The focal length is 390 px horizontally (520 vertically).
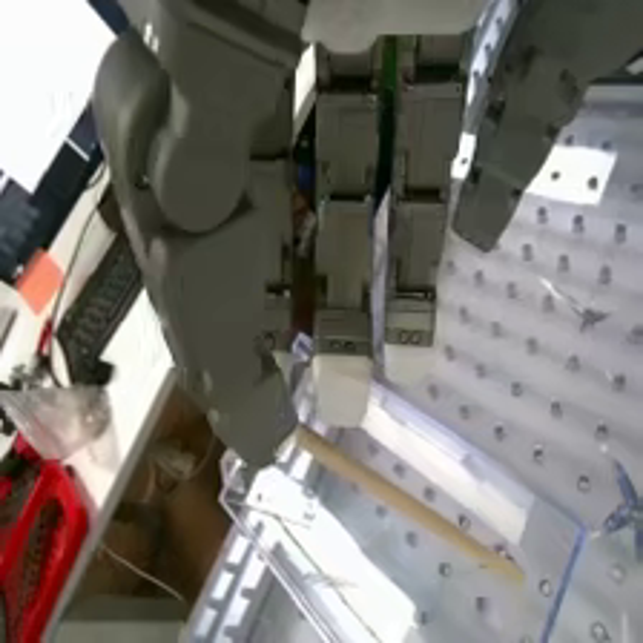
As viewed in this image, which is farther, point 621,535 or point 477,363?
point 477,363

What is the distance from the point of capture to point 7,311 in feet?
3.13

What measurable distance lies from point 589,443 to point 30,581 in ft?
2.24

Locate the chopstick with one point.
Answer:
[417,509]

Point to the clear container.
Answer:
(538, 523)

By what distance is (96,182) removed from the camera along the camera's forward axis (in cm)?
93.7

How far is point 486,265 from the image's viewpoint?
1.119 ft

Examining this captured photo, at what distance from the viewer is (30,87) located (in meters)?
0.69

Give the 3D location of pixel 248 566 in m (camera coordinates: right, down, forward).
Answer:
(-0.065, 0.157, 0.331)

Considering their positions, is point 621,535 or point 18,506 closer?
point 621,535

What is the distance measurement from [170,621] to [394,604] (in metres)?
0.62

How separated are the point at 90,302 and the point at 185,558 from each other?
2.934 feet

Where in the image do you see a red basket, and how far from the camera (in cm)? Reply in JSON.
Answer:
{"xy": [50, 538], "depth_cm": 55.7}

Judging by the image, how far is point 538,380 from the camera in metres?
0.29

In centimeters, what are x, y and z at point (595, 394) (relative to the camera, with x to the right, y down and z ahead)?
(18.6, 3.9, 26.9)

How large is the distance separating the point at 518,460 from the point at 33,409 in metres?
0.59

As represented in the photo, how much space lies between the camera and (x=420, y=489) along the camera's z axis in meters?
0.30

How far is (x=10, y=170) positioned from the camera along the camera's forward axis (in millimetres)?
700

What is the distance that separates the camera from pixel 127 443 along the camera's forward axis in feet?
1.82

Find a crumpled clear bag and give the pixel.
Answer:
(73,417)

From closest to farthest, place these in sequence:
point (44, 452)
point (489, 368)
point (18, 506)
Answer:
point (489, 368) → point (44, 452) → point (18, 506)
